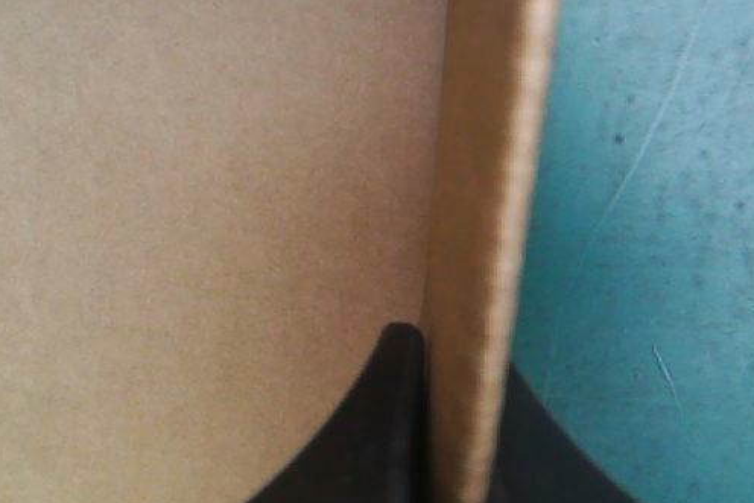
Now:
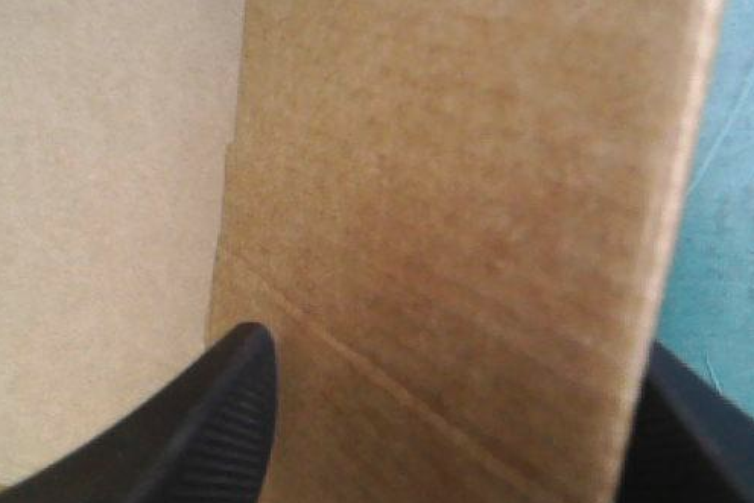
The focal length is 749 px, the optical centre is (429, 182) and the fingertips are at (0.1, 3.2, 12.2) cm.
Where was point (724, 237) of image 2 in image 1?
[664, 224]
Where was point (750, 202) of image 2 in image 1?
[689, 187]
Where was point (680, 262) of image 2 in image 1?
[620, 250]
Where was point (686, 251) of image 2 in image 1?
[627, 239]
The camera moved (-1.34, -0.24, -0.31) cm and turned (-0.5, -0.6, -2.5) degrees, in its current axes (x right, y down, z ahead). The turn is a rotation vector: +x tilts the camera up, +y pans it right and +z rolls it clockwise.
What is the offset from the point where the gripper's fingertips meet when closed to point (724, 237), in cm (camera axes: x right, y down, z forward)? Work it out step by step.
Match in image 1: (664, 224)
Lens distortion: small
With the camera's turn undone = (664, 224) rotated by (0.5, 0.6, 2.5) degrees = (671, 228)
Disparity in x = 671 - 724 = -53 px
Pixels from centre = 671 - 429 = 242 px
Depth = (focal length * move right - pixels from centre * move ahead) / disparity = (749 * (-1.34) - 242 * (-0.31)) / (-53) = (-1003.66 - (-75.02)) / (-53) = -928.64 / (-53) = 17.5 cm
Right of the camera = (x - centre x) * depth / focal length = (724 - 429) * 17.5 / 749 = 6.9 cm
Down from the camera = (y - centre y) * depth / focal length = (237 - 182) * 17.5 / 749 = 1.3 cm
From the fingertips = (right, down, depth) - fingertips = (6.9, 1.3, 17.5) - (0.1, 3.2, 12.2) = (6.8, -1.9, 5.3) cm
Between the fingers? no
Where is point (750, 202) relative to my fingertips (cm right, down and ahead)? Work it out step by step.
Match in image 1: (689, 187)
Lens distortion: small
With the camera's turn undone = (689, 187) rotated by (0.5, 0.6, 2.5) degrees = (697, 192)
Disparity in x = 697 - 750 = -53 px
Pixels from centre = 697 - 429 = 268 px
Depth = (focal length * move right - pixels from centre * move ahead) / disparity = (749 * (-1.34) - 268 * (-0.31)) / (-53) = (-1003.66 - (-83.08)) / (-53) = -920.58 / (-53) = 17.4 cm
Right of the camera = (x - centre x) * depth / focal length = (750 - 429) * 17.4 / 749 = 7.5 cm
Down from the camera = (y - centre y) * depth / focal length = (202 - 182) * 17.4 / 749 = 0.5 cm
From the fingertips = (right, down, depth) - fingertips = (7.5, 0.5, 17.4) - (0.1, 3.2, 12.2) = (7.4, -2.7, 5.2) cm
Between the fingers? no
